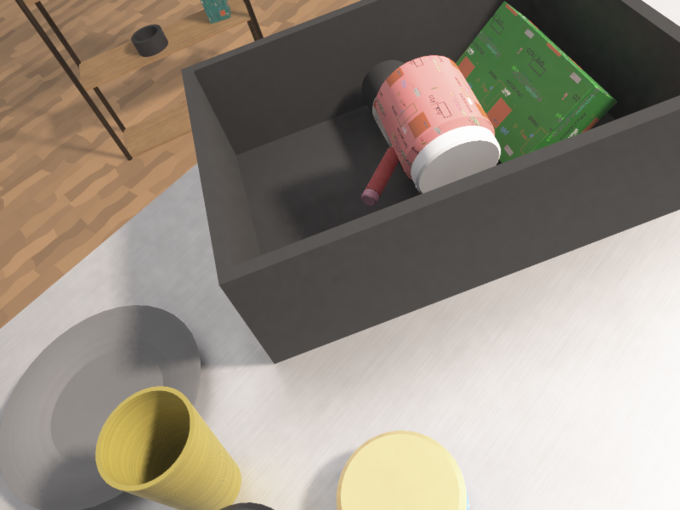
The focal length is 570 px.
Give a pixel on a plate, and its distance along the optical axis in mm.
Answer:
[83, 399], 510 mm

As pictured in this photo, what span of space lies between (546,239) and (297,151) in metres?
0.304

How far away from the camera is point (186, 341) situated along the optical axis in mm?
508

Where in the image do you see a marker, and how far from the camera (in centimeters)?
[380, 178], 50.6 centimeters

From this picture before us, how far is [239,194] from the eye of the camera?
0.578 m

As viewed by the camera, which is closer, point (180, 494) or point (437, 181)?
point (180, 494)

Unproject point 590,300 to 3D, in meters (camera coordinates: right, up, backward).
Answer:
(0.200, -0.036, -0.456)

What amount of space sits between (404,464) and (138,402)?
0.181 meters

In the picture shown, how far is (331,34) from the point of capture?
597 millimetres

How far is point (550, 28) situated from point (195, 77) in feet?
1.263

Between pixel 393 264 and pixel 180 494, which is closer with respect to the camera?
pixel 180 494

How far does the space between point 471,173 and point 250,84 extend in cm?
27.7

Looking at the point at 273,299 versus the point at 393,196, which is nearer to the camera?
the point at 273,299

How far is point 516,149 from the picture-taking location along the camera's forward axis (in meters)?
0.517

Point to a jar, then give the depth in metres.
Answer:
(435, 123), 0.434 metres

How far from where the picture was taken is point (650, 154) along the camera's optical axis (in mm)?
423

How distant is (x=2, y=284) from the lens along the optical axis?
1.697m

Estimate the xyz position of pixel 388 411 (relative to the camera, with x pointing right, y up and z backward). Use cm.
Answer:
(3.7, -12.1, -43.9)

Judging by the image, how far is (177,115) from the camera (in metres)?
2.017

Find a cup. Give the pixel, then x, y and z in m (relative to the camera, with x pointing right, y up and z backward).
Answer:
(157, 444), at (-0.130, -0.136, -0.408)

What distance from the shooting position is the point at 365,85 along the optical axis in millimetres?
620
